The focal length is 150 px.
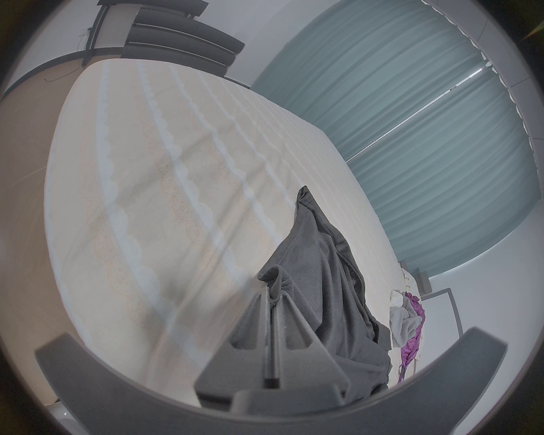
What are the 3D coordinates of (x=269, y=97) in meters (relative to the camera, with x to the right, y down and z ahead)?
(-0.021, -1.540, 1.559)

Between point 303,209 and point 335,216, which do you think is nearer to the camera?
point 303,209

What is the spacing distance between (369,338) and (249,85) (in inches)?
101.17

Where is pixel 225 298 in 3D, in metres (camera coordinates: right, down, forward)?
(-0.042, 0.075, 0.121)

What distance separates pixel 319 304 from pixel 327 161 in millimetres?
630

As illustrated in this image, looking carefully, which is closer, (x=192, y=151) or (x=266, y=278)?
(x=266, y=278)

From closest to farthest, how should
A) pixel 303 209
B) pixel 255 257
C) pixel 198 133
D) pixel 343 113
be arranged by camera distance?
pixel 255 257 < pixel 198 133 < pixel 303 209 < pixel 343 113

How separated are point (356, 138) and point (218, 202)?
62.57 inches

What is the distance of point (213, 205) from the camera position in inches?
6.12

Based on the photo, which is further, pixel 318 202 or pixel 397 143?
pixel 397 143

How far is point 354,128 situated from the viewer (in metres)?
1.197

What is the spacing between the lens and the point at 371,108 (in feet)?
3.368

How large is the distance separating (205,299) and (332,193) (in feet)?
1.438

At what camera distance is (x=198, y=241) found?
0.128 m

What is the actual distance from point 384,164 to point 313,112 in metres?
0.917

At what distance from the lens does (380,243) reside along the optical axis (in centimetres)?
69.8

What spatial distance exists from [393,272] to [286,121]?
99.1 centimetres

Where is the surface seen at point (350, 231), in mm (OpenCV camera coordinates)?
(237, 42, 410)

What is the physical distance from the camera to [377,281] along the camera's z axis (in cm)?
42.1

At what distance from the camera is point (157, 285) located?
0.295ft

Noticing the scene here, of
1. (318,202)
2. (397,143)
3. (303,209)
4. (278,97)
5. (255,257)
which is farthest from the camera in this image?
(278,97)

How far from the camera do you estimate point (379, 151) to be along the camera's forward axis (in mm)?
1140

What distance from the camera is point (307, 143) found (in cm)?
54.3
